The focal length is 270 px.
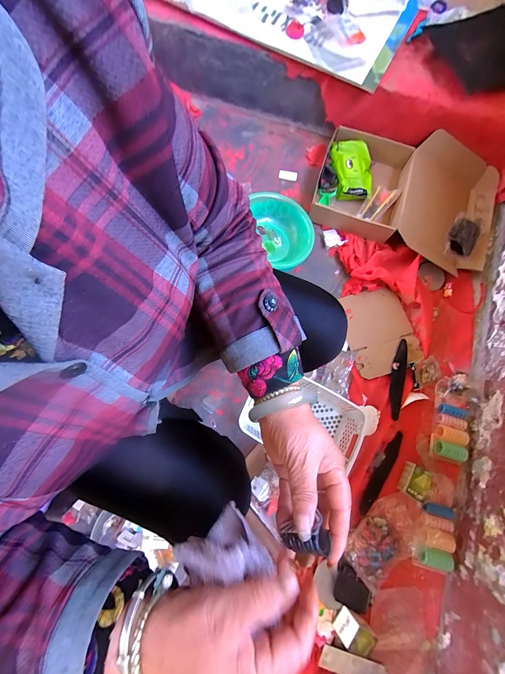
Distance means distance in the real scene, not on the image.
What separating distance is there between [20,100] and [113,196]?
5.5 centimetres

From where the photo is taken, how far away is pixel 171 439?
13.67 inches

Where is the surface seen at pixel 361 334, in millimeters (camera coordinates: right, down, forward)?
(332, -8, 809)

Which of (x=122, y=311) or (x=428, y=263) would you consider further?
(x=428, y=263)

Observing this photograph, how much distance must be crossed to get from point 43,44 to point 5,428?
21.5 centimetres

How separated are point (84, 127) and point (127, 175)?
33mm

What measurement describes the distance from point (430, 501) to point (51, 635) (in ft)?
2.796

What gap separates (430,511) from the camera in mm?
704

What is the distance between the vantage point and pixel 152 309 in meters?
0.220

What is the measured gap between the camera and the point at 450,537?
69.4 cm

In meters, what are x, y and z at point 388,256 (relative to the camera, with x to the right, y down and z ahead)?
(0.438, -0.258, 0.854)

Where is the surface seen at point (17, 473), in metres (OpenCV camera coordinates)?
(-0.165, 0.096, 0.187)

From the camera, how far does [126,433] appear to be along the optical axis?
308 millimetres

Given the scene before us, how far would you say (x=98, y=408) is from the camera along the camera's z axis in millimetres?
224

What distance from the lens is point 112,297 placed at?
0.189 m

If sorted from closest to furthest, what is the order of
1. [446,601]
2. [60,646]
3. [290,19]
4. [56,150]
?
1. [56,150]
2. [60,646]
3. [446,601]
4. [290,19]

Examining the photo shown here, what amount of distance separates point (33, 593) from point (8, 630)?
0.022 meters

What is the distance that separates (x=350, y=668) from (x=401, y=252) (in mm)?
1109

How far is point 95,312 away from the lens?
0.190 meters

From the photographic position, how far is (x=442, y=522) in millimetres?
700

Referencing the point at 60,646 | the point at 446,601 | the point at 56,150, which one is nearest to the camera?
the point at 56,150

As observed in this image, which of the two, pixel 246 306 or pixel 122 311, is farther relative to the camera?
pixel 246 306

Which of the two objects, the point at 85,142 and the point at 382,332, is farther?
the point at 382,332
